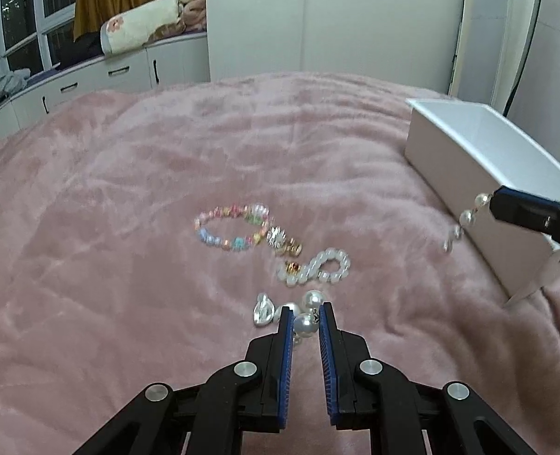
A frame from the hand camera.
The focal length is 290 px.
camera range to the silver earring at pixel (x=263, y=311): 24.0 centimetres.
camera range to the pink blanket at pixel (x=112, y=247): 27.1 centimetres.
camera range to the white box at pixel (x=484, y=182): 24.3 centimetres.
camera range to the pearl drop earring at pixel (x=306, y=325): 11.6 centimetres.
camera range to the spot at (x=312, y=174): 37.0 centimetres.
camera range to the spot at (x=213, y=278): 25.9 centimetres.
